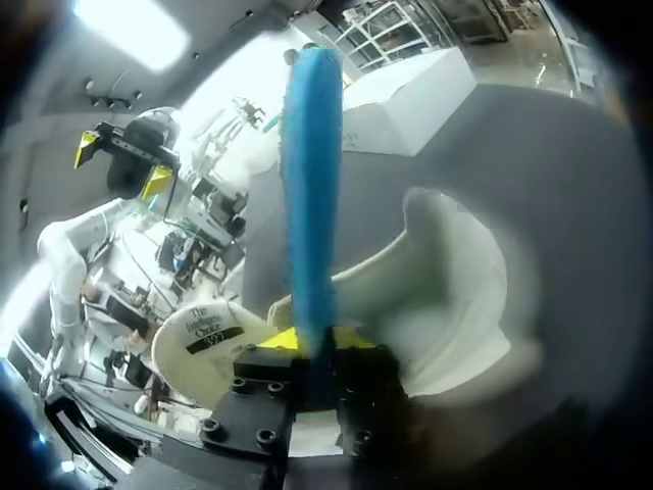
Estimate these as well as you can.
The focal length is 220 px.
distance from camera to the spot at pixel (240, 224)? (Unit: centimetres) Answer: around 232.2 centimetres
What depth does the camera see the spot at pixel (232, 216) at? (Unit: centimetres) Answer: around 319.8 centimetres
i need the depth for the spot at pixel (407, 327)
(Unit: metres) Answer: around 0.155 metres
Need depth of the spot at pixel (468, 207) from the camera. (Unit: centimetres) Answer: around 18.1 centimetres
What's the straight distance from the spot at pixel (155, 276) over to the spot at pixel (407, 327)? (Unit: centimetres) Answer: around 611.3 centimetres
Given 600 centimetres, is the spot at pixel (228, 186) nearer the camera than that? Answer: yes
